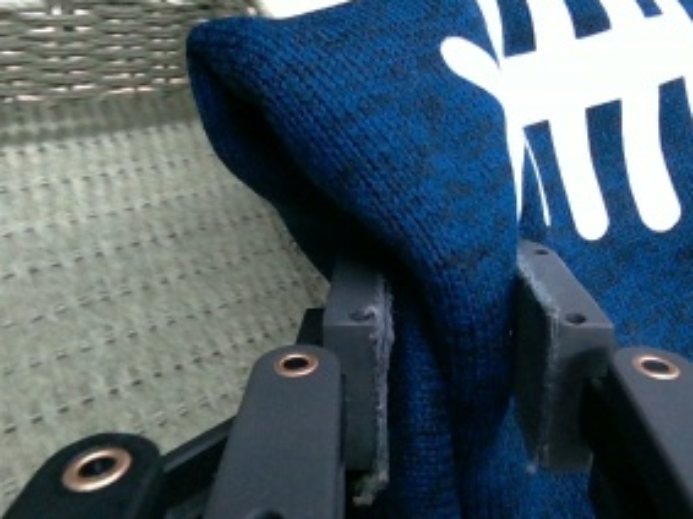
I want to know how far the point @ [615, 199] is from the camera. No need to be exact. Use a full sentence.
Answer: The distance between the lens and the point @ [615, 199] is 14 centimetres.
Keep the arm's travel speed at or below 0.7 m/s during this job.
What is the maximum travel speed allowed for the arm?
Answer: 0.7 m/s
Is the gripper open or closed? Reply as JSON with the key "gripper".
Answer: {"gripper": "open"}
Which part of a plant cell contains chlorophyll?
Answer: The chloroplasts
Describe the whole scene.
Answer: A blue knitted cloth item with a bold white print lies folded over on the right side of the view. Two dark gripper jaws with worn pads reach in from the bottom, with part of the cloth between them. On the left is a grey-beige woven surface, with a wicker-like edge at the top.
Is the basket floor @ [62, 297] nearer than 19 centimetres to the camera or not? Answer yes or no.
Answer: No.
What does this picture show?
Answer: A dark gripper has its two jaws on either side of a fold of blue knitted fabric with a white printed design, over a grey-beige woven surface.
